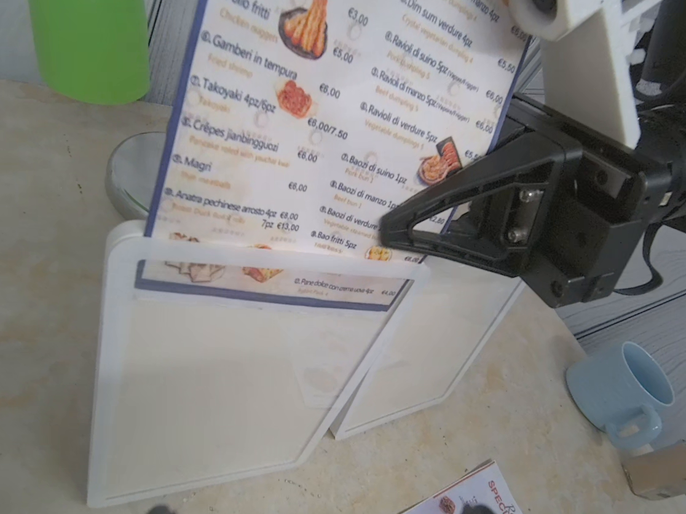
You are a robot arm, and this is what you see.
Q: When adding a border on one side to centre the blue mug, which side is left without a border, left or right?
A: Left
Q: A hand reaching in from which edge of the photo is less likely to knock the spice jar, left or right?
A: Left
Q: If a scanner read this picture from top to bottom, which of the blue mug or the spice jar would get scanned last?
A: The spice jar
